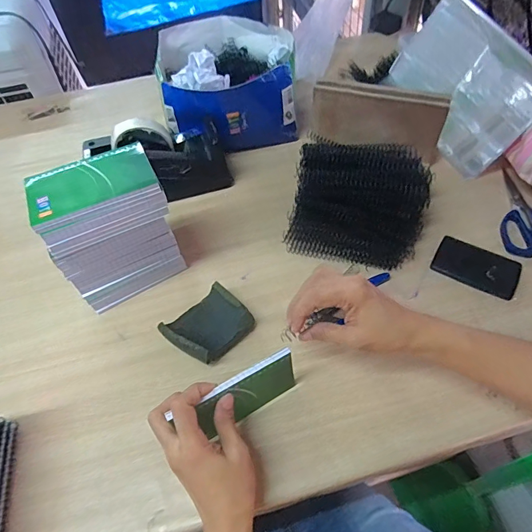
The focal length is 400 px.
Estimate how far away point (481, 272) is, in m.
0.511
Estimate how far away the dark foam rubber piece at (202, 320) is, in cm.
47.4
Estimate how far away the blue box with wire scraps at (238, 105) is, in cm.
67.3
